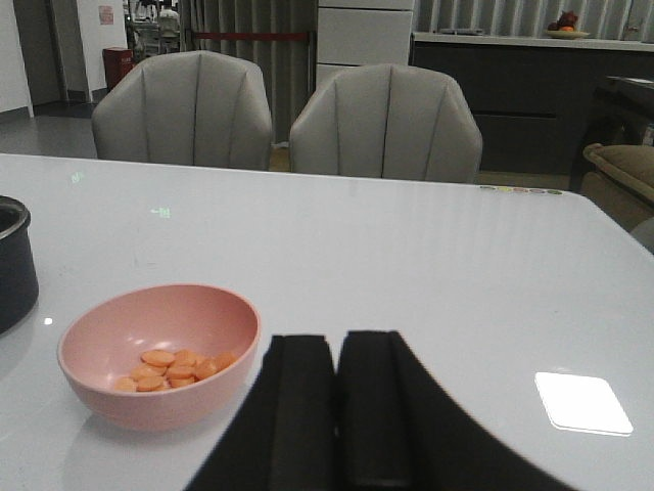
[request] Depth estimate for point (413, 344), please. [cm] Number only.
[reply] 44.5
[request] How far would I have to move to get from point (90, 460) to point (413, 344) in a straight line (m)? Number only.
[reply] 0.262
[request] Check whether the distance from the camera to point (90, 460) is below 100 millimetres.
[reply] no
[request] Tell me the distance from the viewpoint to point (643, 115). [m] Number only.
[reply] 1.605
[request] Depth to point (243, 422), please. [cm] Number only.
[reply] 8.1
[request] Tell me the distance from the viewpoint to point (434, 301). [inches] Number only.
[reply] 20.3
